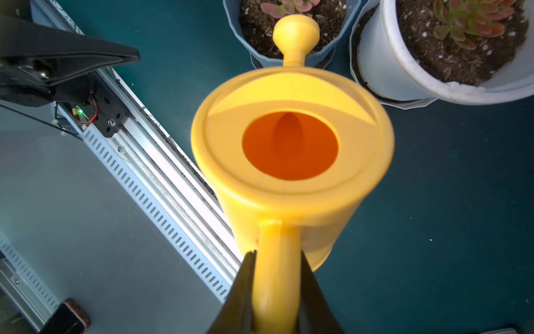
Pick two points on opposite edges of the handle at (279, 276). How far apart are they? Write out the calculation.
Actual size: about 1.4 cm
Endpoints: (254, 275), (300, 277)
Apparent size = sqrt((300 - 254)^2 + (277 - 275)^2) = 46 px
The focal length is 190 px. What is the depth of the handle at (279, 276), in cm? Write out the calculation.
Depth = focal length * actual size / apparent size = 190 * 1.4 / 46 = 5.8 cm
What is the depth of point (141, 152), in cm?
37.1
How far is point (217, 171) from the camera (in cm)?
6.9
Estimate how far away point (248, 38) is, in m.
0.230
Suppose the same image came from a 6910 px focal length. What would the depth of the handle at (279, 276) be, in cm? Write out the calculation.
Depth = focal length * actual size / apparent size = 6910 * 1.4 / 46 = 210.3 cm
